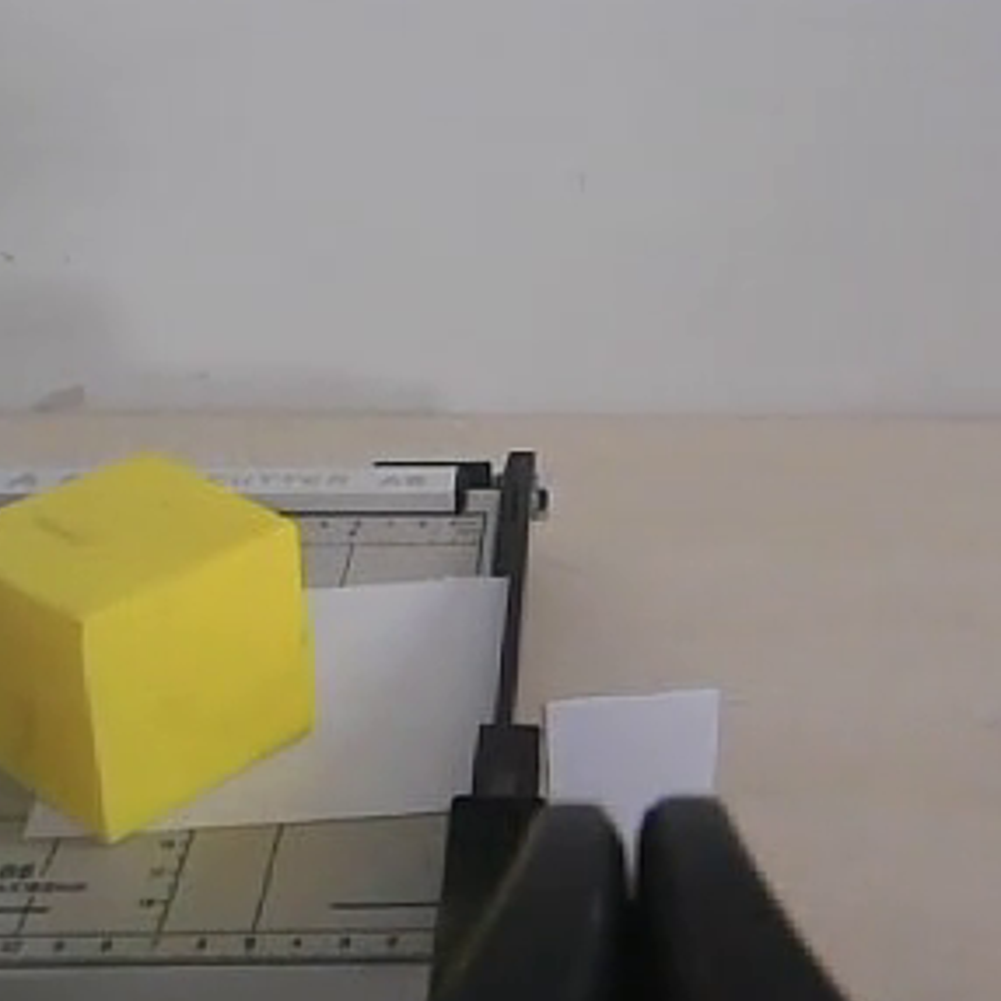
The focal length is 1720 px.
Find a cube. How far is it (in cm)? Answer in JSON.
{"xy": [127, 607], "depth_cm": 38.5}
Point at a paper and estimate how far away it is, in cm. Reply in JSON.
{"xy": [407, 649], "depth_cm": 47.6}
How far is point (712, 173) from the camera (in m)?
0.657
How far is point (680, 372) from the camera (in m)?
0.698
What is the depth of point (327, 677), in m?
0.465
